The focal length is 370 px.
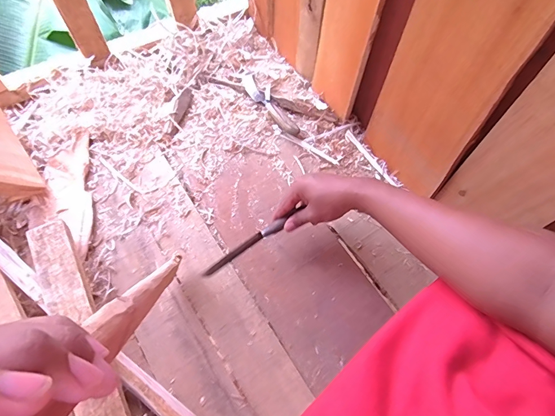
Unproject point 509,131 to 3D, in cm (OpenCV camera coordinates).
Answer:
(28.0, -9.2, 43.9)

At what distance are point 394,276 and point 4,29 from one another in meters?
1.608

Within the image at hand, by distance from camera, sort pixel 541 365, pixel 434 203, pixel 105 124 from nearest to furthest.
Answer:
pixel 541 365, pixel 434 203, pixel 105 124

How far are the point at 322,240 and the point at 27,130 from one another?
58.2 centimetres

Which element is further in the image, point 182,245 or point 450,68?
point 182,245

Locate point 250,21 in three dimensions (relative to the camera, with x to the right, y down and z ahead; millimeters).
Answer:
(-63, -435, 862)

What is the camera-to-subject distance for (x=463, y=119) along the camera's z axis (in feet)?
1.595

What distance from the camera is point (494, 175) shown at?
0.482m

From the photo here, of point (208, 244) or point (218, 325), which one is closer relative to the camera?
point (218, 325)

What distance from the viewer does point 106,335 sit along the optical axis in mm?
177

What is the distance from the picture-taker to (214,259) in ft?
1.989

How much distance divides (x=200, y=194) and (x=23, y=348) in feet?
1.888

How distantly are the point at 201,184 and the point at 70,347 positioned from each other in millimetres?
572

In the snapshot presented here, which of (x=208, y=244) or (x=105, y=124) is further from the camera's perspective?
(x=105, y=124)

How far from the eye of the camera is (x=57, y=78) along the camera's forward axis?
739mm

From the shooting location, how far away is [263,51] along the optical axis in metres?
0.831

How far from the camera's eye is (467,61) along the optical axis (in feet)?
1.461

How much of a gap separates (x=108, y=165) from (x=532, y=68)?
2.175ft

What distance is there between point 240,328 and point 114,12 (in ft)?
5.234

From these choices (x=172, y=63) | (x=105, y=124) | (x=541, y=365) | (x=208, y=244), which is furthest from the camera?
(x=172, y=63)

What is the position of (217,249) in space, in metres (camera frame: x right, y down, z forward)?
(-0.100, 0.069, 0.613)

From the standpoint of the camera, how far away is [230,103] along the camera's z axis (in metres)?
0.760

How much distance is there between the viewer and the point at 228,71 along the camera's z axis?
796 millimetres
